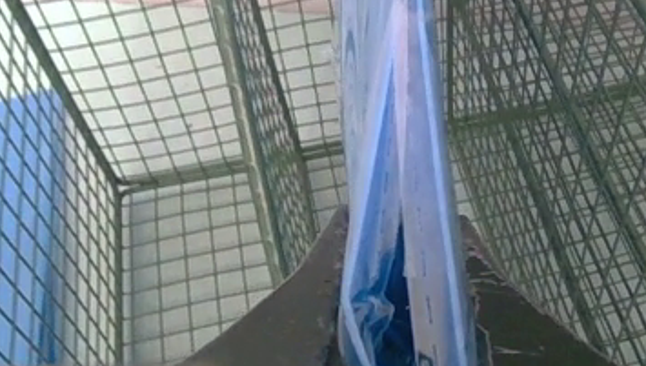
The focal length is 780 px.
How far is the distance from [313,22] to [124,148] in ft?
0.445

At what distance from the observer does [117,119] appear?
17.82 inches

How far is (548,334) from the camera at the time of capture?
0.285 feet

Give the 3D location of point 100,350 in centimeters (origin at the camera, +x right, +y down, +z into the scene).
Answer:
(-9.7, 7.4, 36.5)

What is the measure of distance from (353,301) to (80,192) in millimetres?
346

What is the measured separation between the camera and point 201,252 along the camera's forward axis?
38.9 centimetres

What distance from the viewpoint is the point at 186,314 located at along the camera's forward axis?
0.369 m

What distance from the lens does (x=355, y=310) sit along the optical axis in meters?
0.096

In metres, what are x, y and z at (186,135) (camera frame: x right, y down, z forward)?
(-0.072, -0.026, 0.436)

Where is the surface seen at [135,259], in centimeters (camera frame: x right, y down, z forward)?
(-8.8, 3.6, 39.2)

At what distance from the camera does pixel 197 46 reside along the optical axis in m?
0.482

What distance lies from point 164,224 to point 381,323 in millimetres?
319

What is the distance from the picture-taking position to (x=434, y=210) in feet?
0.304

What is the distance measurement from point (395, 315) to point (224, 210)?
0.314 metres

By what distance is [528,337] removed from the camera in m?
0.086

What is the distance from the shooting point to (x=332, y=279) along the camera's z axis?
0.109m
